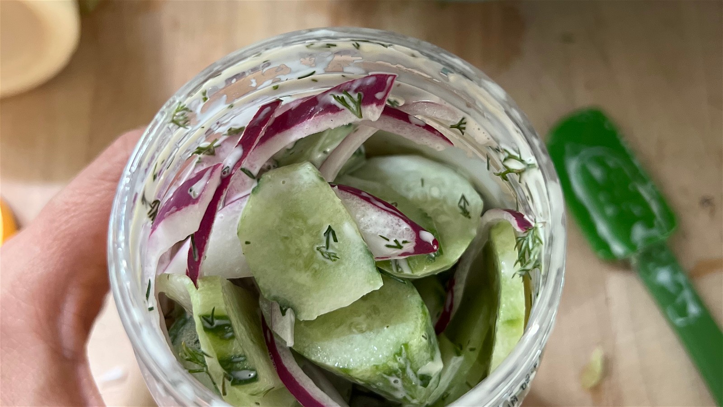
### which is nearer, the blurred green object at 608,187 or the glass jar
glass jar

### gripper aperture needed for the glass jar (cm)? Digits only.
8

### Planning a pinch grasp: is the blurred green object at 608,187 narrower than the 6 cm finger gap? (yes/no)
Yes.

